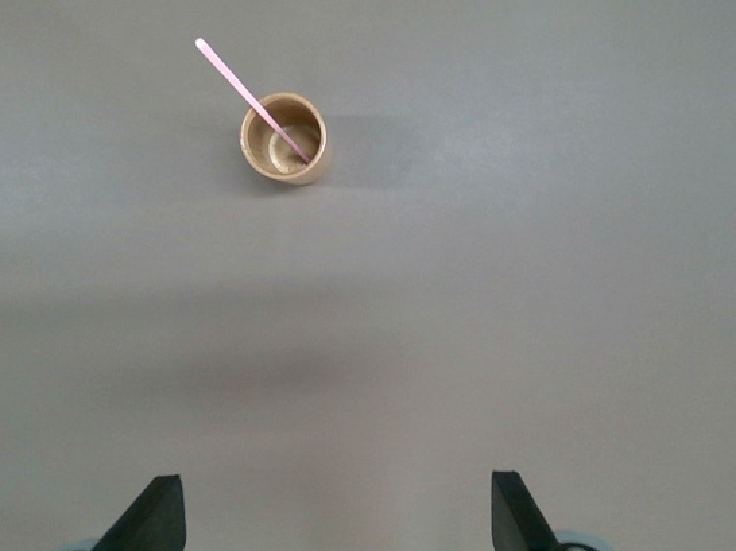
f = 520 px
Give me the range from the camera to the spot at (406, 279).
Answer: That's 0.640 m.
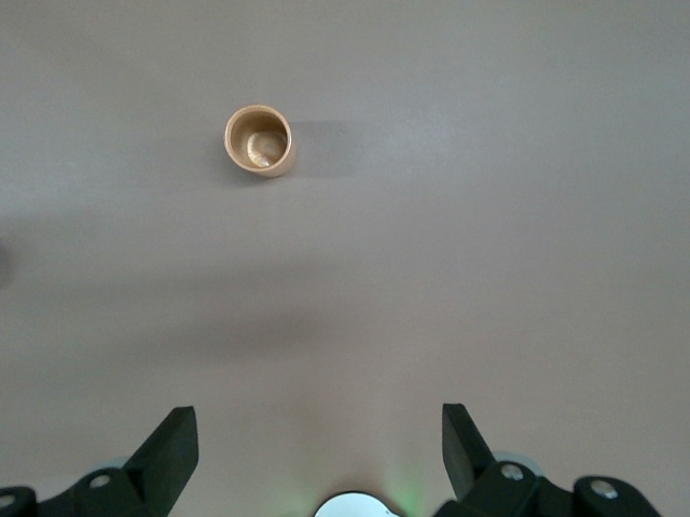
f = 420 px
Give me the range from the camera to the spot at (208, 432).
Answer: That's 0.705 m.
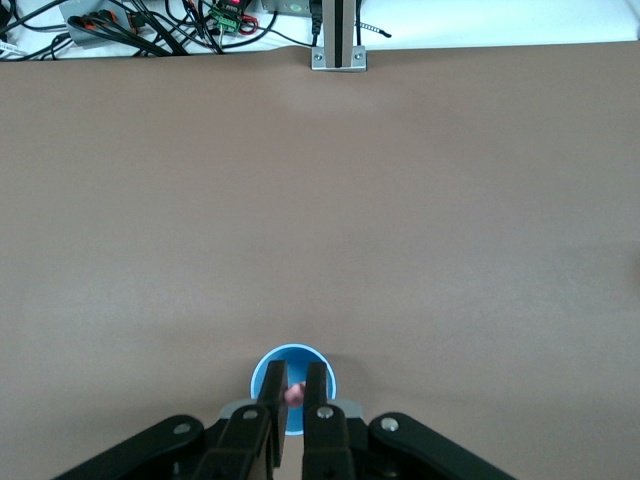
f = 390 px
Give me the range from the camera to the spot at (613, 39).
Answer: That's 0.564 m.
